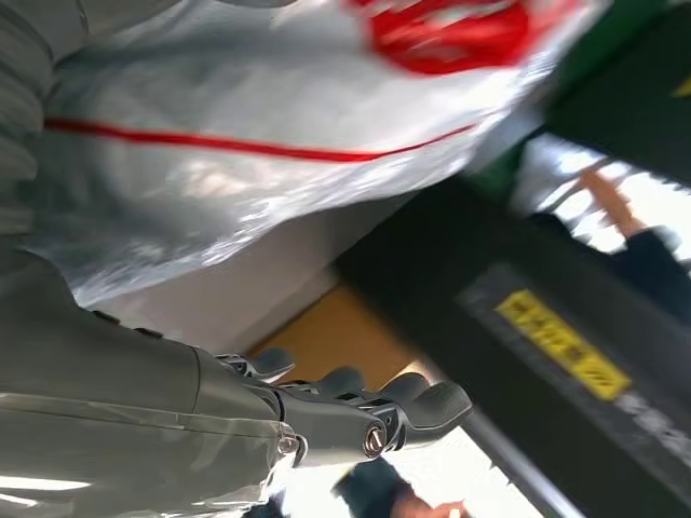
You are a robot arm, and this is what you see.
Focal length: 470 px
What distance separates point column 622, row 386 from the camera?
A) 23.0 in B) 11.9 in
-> B
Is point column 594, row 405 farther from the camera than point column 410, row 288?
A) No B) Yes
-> A
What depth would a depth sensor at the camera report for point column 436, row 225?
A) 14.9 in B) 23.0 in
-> A
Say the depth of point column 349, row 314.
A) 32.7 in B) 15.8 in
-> B
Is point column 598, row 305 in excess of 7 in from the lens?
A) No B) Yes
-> B
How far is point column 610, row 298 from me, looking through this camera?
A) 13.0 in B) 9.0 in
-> A
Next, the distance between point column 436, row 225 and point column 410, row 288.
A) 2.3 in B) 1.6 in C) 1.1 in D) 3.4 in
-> A
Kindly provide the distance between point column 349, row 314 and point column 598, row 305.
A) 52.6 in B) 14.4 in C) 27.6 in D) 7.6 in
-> D
